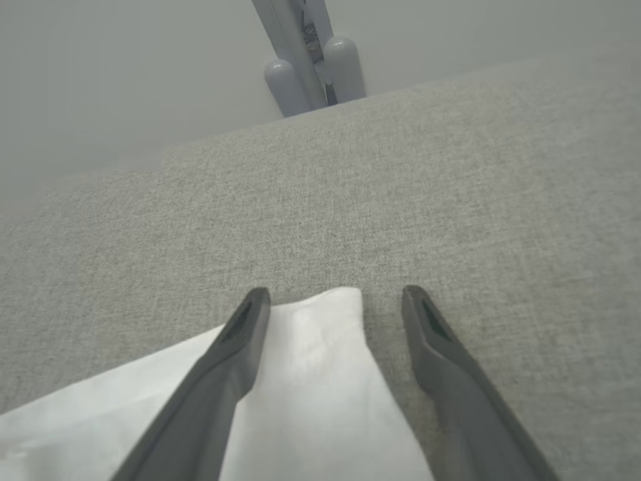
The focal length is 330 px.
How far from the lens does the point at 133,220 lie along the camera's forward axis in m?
0.166

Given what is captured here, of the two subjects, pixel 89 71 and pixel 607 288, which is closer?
pixel 607 288

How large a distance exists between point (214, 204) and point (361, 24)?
325 millimetres

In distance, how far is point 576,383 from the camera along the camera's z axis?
0.242 ft

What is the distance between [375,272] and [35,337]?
152 millimetres

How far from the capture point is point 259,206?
5.65 inches

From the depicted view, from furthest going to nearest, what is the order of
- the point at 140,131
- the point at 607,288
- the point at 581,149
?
the point at 140,131 > the point at 581,149 > the point at 607,288

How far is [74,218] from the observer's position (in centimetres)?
18.3

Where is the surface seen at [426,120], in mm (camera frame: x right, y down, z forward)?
(45, -51, 143)

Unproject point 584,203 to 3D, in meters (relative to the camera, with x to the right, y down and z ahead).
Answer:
(0.081, -0.011, 0.097)

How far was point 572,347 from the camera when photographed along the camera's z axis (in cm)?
7.8

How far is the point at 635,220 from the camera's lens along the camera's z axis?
0.090m

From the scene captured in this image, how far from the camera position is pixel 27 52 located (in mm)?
387

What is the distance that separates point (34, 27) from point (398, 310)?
0.495 metres

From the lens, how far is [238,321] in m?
0.088

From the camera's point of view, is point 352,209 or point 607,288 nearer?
point 607,288

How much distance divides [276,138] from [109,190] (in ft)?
0.331

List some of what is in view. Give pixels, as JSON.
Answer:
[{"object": "white sleeve", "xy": [305, 373]}]
